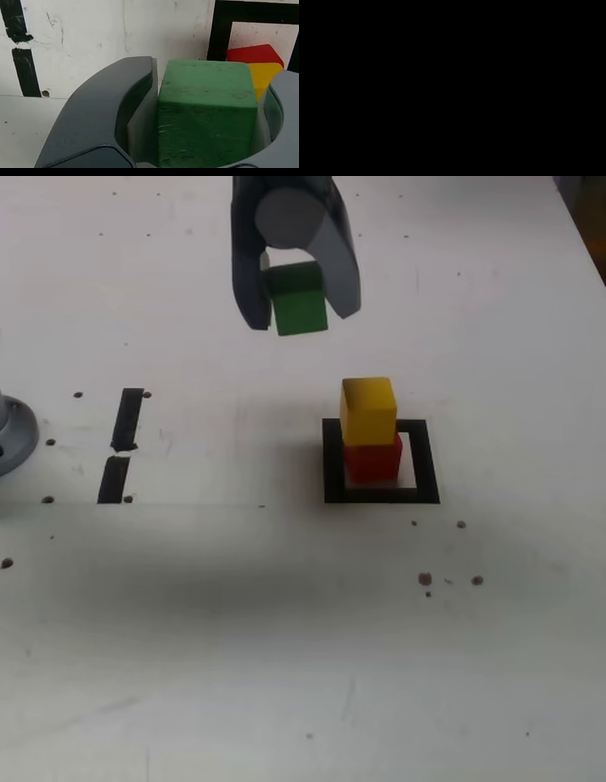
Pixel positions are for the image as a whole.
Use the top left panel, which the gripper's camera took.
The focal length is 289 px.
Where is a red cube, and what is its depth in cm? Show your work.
Position in the image: (251, 54)
Endpoints: (227, 49), (279, 56)
Apparent span = √((279 - 227)² + (56 - 49)²) = 52 px
Real span ≈ 4.6 cm
Distance = focal length × real span / apparent span = 289 × 4.6 / 52 = 25.6 cm
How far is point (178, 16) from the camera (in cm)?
25.7
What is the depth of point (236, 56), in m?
0.26
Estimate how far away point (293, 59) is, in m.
0.28
